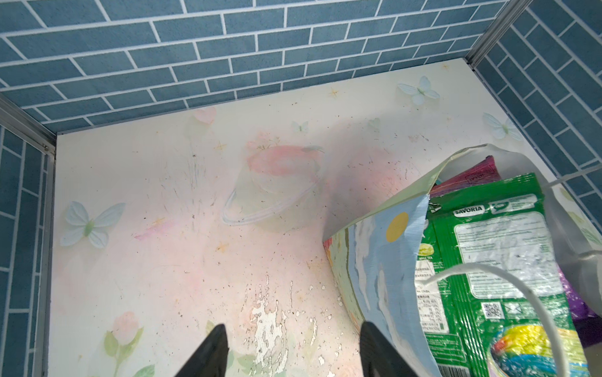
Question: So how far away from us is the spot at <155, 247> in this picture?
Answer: The camera is 0.41 meters from the spot at <155, 247>.

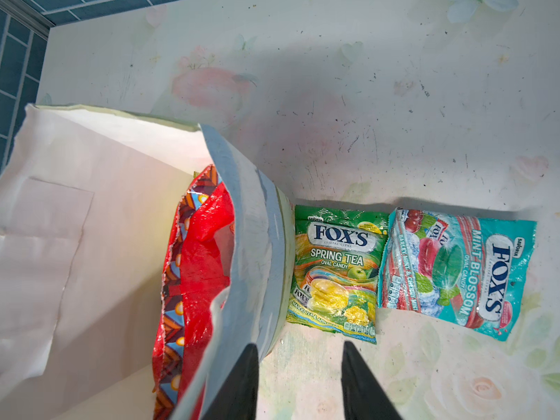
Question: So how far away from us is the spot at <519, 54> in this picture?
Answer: The camera is 0.31 meters from the spot at <519, 54>.

